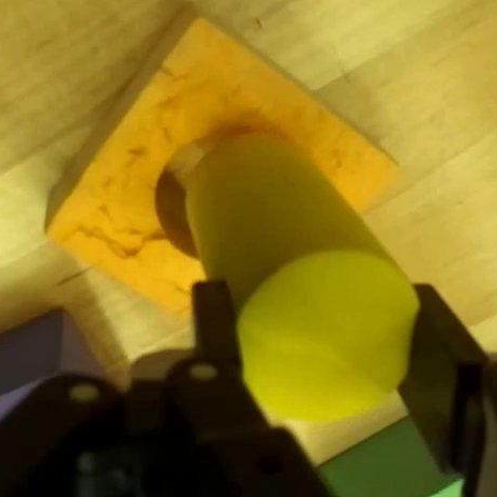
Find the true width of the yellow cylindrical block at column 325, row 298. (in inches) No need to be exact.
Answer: About 1 inch, judging by the image.
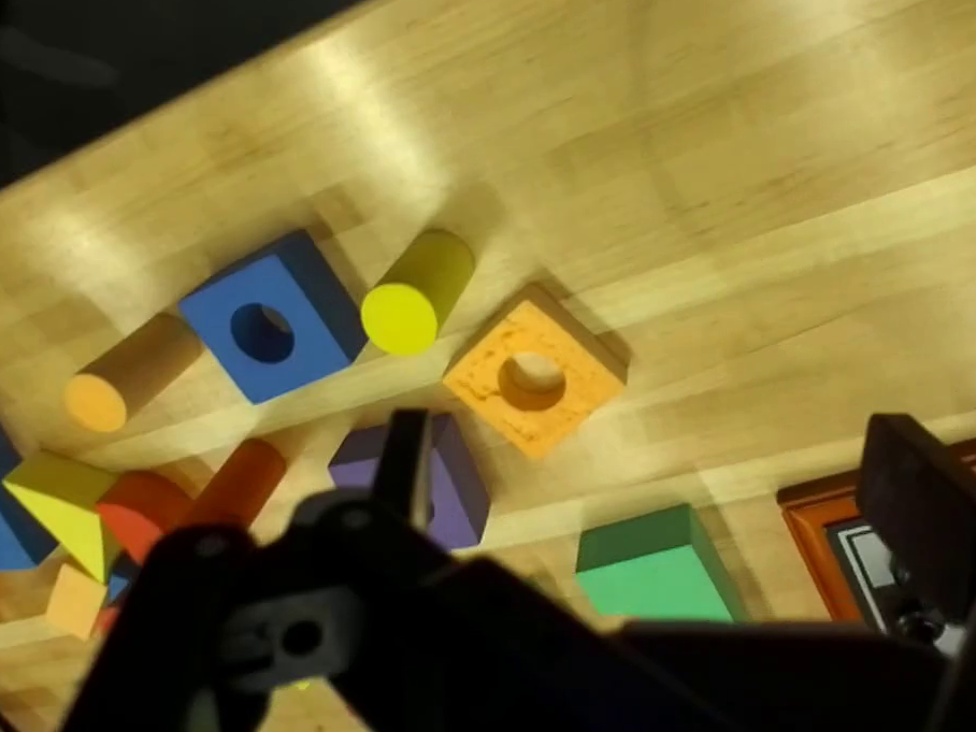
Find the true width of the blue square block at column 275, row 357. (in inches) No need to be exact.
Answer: About 3 inches, judging by the image.
